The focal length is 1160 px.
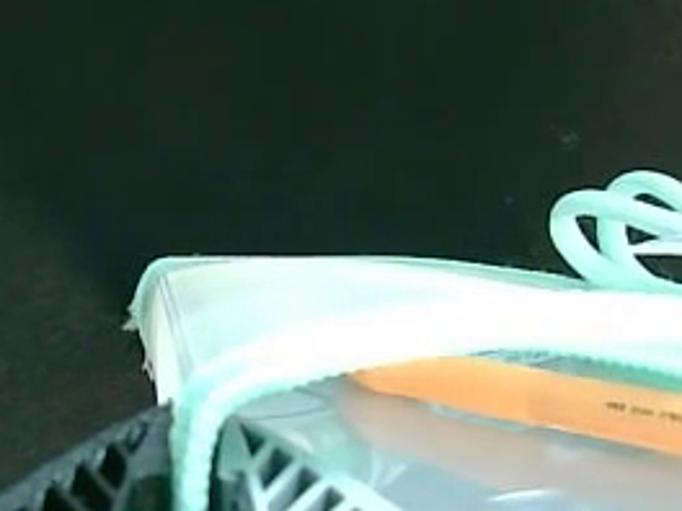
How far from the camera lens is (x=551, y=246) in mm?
277

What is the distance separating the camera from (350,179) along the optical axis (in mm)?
271

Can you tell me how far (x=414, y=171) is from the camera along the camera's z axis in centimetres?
27.3

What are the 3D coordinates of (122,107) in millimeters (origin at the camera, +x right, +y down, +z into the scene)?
(-50, -34, 266)

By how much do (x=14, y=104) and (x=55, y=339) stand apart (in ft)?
0.178

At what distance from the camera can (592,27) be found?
281 millimetres

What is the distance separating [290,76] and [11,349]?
8.9 cm

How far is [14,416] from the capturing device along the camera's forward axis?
25.7 centimetres

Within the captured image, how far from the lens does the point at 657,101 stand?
0.282m

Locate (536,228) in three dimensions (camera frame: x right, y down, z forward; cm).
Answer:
(4.6, -0.6, 27.7)

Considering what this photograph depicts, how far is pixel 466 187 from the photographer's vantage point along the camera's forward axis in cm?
27.5

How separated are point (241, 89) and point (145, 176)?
30 millimetres

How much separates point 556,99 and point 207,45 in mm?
83

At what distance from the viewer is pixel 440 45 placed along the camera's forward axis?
0.276 meters

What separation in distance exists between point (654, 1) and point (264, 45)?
94 millimetres

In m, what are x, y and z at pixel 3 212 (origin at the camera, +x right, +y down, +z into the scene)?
(-0.076, -0.010, 0.261)

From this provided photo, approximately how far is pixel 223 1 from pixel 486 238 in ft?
0.271

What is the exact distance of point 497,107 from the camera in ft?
0.909
